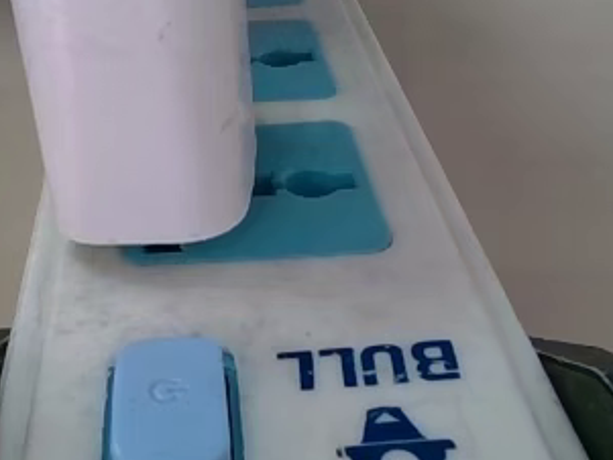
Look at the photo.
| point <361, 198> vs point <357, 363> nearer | point <357, 363> |
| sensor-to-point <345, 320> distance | 86mm |
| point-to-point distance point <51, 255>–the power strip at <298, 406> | 37mm |
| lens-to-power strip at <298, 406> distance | 76mm |
